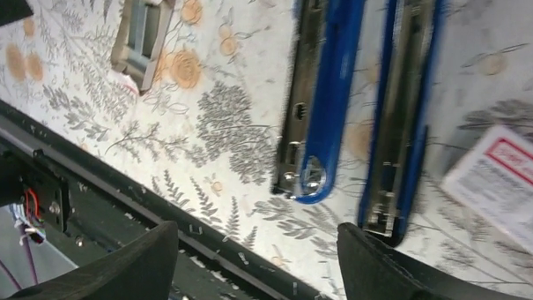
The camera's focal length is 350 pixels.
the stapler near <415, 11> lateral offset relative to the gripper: right 68 millimeters
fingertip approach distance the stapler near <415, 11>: 71 millimeters
